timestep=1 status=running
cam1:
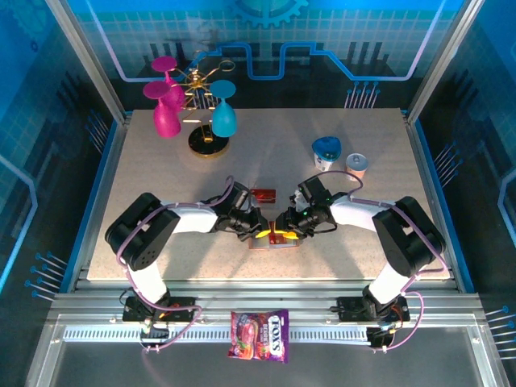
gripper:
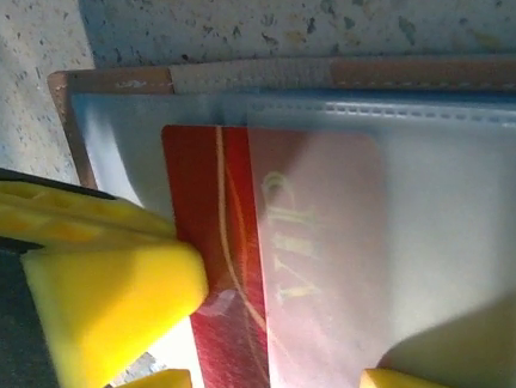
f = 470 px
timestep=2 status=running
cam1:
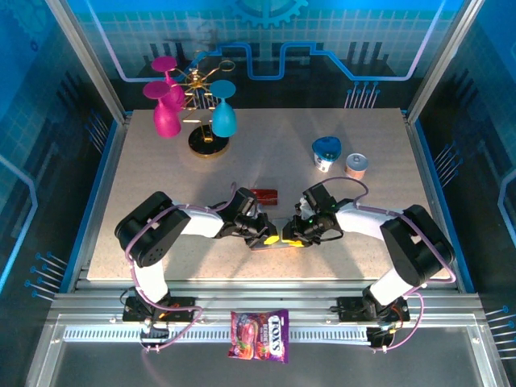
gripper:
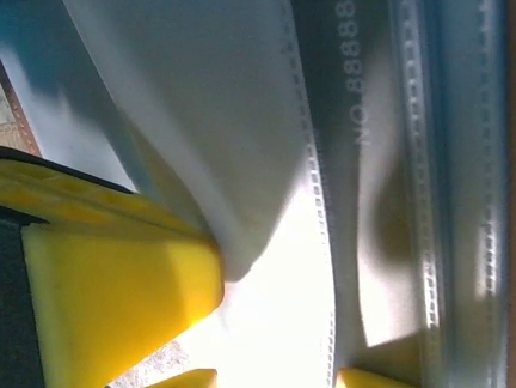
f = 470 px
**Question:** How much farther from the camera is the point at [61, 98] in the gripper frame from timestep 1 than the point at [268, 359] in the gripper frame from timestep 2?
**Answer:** 32 millimeters

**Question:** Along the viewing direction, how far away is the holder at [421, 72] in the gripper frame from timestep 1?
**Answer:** 72 millimeters

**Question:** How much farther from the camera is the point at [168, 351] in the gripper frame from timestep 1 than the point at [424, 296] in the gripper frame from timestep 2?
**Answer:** 93 millimeters

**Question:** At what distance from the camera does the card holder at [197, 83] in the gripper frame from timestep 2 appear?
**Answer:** 91 millimeters

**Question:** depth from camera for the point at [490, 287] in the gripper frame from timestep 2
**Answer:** 72 millimeters

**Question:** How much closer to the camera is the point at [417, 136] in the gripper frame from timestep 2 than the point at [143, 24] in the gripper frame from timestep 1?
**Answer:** 50 millimeters

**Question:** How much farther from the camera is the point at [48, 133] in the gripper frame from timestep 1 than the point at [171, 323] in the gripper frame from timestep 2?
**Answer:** 94 millimeters

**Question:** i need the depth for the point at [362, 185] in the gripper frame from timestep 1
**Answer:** 74 millimeters

